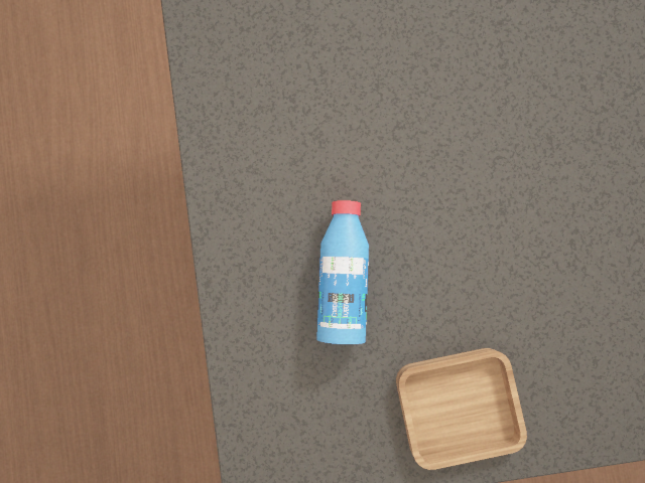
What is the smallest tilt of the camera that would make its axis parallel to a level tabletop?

86 degrees

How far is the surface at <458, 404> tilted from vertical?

90 degrees

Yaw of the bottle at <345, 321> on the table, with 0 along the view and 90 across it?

3 degrees

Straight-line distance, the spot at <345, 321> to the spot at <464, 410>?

16.8 cm

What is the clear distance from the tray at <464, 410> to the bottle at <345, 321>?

5.2 cm

